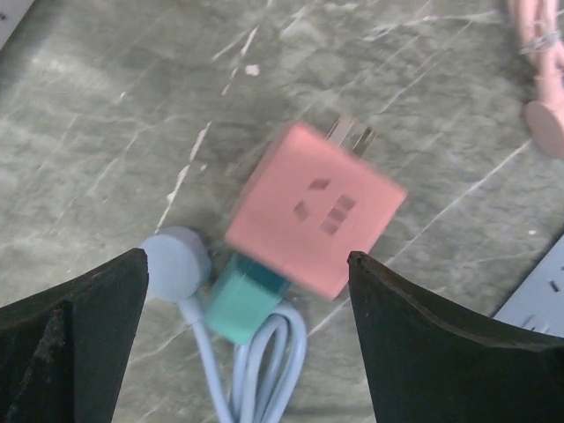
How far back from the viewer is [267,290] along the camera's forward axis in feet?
0.608

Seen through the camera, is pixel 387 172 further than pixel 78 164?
Yes

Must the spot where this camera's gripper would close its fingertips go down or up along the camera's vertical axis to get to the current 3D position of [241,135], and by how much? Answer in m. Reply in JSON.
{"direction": "up", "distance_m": 0.061}

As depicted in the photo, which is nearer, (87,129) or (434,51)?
(87,129)

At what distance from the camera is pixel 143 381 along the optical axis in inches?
8.96

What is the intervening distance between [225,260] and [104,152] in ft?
0.301

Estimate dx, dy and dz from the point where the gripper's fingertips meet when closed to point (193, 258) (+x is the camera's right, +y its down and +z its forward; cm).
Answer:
(-2.9, 0.5, 3.4)

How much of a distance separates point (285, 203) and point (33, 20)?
171 millimetres

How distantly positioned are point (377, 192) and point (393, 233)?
0.230 ft

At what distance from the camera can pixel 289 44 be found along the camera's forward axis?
215mm

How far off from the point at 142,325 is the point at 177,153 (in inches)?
4.09

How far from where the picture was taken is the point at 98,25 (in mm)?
198

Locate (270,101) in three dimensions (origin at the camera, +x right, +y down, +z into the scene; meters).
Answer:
(-0.007, -0.062, 0.217)

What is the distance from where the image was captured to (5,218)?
0.669 ft

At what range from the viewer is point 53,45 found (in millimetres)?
196

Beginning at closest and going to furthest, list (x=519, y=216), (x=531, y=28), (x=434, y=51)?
1. (x=531, y=28)
2. (x=434, y=51)
3. (x=519, y=216)

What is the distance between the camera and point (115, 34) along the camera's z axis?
0.200 meters

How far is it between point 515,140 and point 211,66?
19.0cm

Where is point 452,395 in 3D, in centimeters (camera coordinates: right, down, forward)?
(3.0, 3.3, 7.0)

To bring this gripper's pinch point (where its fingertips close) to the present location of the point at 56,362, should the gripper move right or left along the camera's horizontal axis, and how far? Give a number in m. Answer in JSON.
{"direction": "left", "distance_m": 0.036}

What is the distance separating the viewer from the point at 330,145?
0.541 feet

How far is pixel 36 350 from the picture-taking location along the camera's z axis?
0.074 m

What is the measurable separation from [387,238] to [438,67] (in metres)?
0.105

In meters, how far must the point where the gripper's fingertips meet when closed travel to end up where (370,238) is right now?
0.059

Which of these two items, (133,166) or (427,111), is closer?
(133,166)

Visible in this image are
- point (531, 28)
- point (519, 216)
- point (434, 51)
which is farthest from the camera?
point (519, 216)

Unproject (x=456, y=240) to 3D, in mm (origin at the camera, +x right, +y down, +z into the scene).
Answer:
(109, 18, 245)
